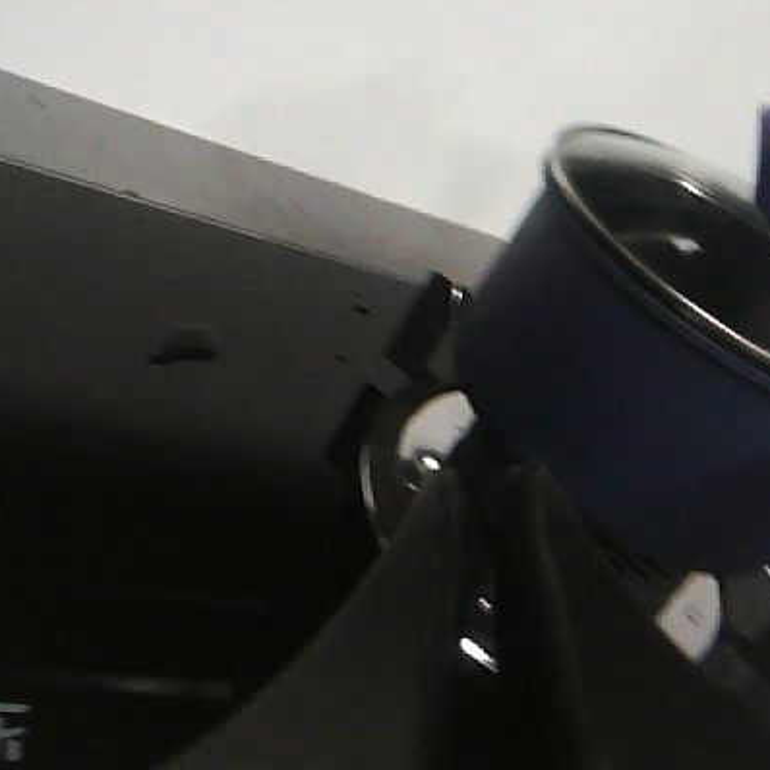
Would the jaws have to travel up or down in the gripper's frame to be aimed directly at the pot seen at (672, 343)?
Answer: down
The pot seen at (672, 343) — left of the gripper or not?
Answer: no
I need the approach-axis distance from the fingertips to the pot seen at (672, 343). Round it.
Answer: approx. 0.16 metres
